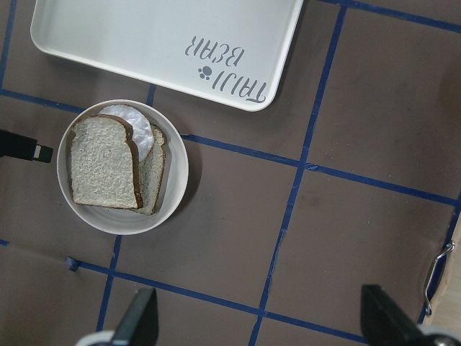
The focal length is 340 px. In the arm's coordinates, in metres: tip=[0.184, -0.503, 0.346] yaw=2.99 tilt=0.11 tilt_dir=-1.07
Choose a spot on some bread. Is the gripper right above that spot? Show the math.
Bread: at (104, 166)
Going straight down, the gripper lands at: (255, 204)
Error right in the picture ≈ -0.215 m
Error up in the picture ≈ 0.063 m
Picture right, in the arm's axes = (cos(yaw), sin(yaw)) = (cos(2.99), sin(2.99)) = (-0.989, 0.151)
Picture up, in the arm's axes = (-sin(yaw), cos(yaw)) = (-0.151, -0.989)
Move = error right × picture right + error up × picture up = -0.215 × (-0.989, 0.151) + 0.063 × (-0.151, -0.989) = (0.203, -0.095) m
New position = tip + move = (0.184, -0.503) + (0.203, -0.095) = (0.387, -0.598) m
Distance to move = √(0.203² + (-0.095)²) = 0.224 m
Lined up (within 0.02 m)? 0.224 ≥ 0.02, so no
